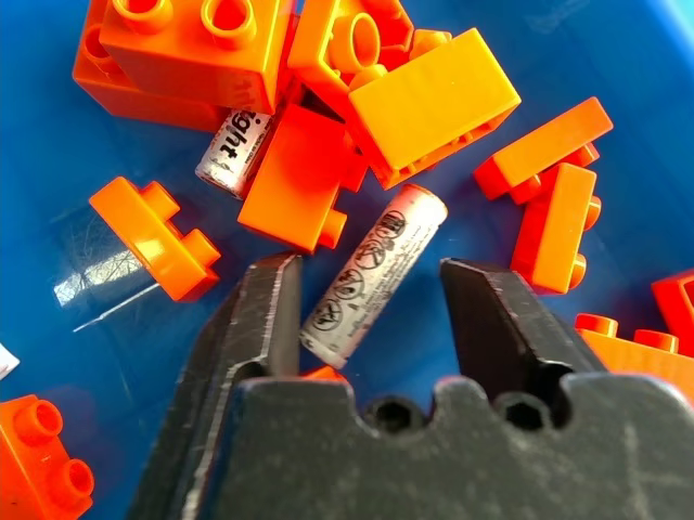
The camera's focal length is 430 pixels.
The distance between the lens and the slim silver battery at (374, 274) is ten centimetres.
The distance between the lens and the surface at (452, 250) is twelve centimetres.
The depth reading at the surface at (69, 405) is ten centimetres.
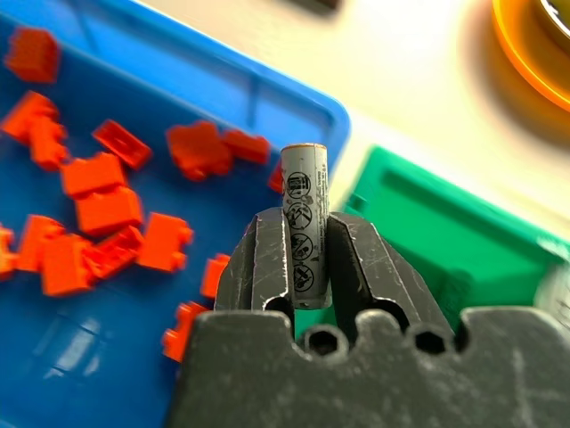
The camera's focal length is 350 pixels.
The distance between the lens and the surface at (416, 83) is thirty centimetres.
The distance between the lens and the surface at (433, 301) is six centimetres.
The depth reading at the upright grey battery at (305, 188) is ten centimetres.
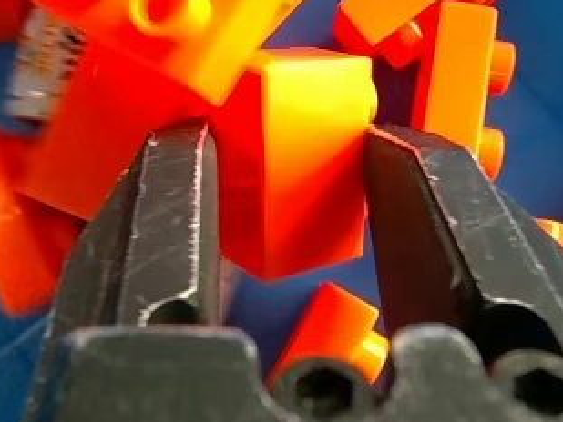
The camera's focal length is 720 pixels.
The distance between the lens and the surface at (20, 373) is twelve centimetres.
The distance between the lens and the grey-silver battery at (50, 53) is twelve centimetres.
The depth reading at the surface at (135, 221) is seven centimetres.
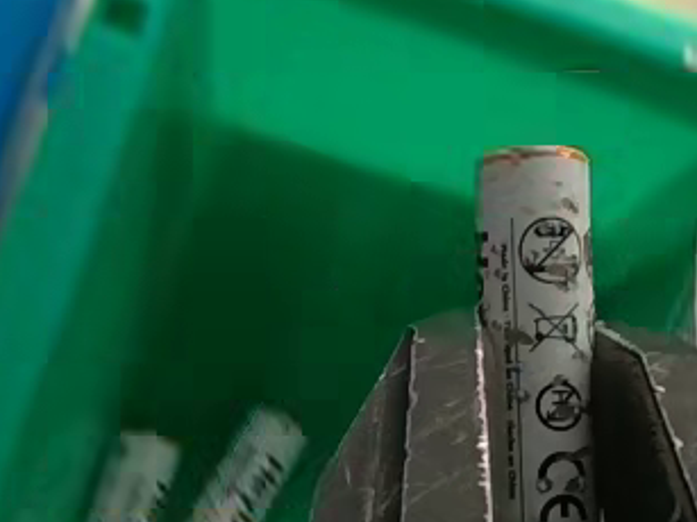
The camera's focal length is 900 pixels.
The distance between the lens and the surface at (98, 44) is fourteen centimetres.
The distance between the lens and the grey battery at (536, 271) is ten centimetres.
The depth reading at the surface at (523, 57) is sixteen centimetres.
